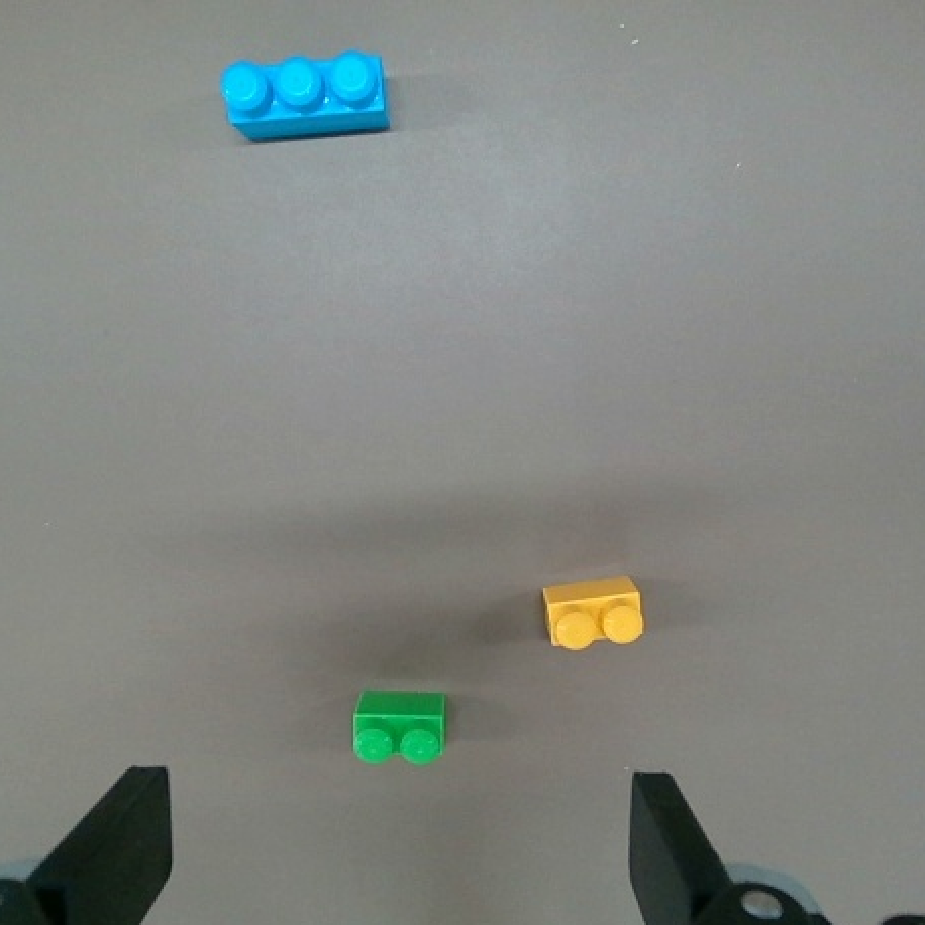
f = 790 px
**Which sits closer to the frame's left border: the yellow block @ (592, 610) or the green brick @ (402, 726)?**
the green brick

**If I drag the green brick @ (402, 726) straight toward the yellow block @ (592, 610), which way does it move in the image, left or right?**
right

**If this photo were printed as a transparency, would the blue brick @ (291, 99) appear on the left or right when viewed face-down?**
right

